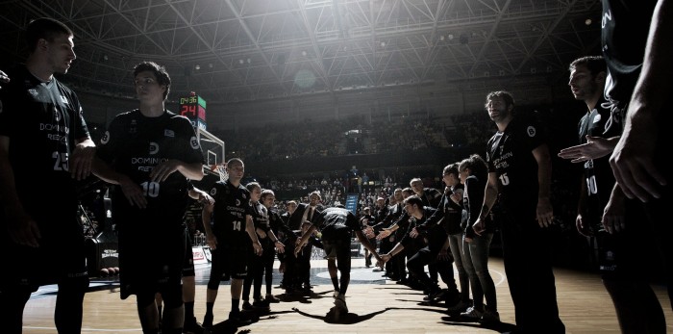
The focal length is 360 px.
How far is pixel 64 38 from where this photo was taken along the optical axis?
7.96 ft

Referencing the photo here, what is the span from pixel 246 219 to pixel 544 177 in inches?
147

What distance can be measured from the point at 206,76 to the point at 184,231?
1121 inches

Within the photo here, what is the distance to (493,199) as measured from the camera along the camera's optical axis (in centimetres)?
389

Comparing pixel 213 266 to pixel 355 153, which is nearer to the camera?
pixel 213 266

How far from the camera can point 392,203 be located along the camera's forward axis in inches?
451

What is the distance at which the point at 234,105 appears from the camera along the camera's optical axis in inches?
1308

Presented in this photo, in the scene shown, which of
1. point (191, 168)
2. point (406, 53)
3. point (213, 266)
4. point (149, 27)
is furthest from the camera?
point (406, 53)

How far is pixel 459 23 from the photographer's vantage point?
2017cm

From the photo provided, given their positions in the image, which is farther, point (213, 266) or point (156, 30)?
point (156, 30)

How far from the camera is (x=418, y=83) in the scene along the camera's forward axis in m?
28.7

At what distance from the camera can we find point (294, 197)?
24406 millimetres

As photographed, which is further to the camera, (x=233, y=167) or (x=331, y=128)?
(x=331, y=128)

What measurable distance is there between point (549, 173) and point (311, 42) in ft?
66.2

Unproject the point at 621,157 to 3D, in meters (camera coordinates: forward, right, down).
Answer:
(1.14, 0.89, -0.03)

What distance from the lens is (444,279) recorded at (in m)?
5.91

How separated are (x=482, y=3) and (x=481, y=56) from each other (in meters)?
5.75

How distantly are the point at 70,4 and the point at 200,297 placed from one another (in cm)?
2028

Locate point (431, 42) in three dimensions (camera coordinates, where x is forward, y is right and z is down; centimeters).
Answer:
(2206, 574, -751)

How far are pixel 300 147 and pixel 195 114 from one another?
13.6 metres

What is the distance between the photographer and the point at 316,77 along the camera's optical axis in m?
29.0

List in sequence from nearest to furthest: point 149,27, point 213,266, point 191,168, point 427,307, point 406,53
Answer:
point 191,168 < point 213,266 < point 427,307 < point 149,27 < point 406,53

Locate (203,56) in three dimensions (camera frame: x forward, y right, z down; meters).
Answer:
(24.58, -8.99, -7.46)
